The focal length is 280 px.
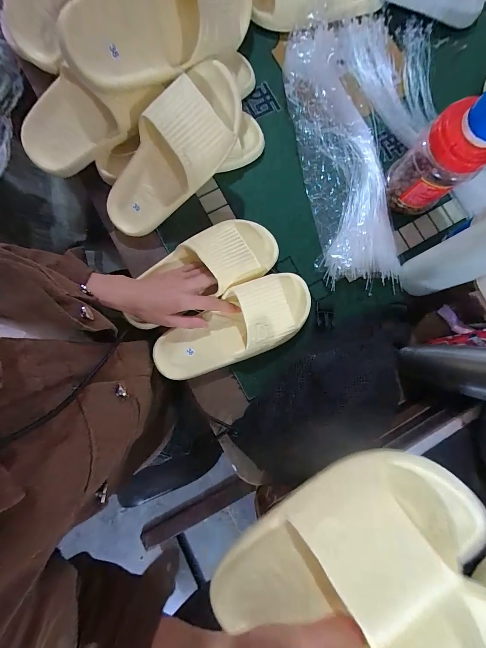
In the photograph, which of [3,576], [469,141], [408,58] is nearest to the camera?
[3,576]

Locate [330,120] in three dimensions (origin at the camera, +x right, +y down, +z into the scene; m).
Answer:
(0.149, -0.348, 0.473)

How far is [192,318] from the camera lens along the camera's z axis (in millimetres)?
398

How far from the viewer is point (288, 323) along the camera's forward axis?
400 millimetres

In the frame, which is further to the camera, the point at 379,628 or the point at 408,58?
the point at 408,58

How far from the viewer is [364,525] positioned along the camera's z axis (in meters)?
0.22

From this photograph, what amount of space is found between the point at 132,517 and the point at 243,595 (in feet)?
3.34

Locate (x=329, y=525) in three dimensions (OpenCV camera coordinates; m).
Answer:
(0.073, 0.169, 0.232)

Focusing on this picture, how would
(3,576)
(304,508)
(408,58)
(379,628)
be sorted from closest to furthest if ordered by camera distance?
(3,576) < (379,628) < (304,508) < (408,58)

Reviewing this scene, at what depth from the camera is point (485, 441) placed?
322 millimetres

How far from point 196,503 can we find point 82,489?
104.3 cm

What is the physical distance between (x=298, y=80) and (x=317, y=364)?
1.592 feet

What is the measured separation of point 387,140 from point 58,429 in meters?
0.64

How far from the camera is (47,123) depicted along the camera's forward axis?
1.295ft

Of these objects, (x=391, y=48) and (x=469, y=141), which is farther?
(x=391, y=48)

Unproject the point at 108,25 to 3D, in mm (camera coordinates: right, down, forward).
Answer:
(-170, -377, 349)

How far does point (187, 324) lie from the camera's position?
15.71 inches

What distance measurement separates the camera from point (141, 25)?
340 millimetres

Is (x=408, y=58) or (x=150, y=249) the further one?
(x=408, y=58)

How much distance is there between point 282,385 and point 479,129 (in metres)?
0.40

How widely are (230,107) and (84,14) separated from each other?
210 mm

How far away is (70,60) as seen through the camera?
311mm

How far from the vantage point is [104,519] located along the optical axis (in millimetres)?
1043
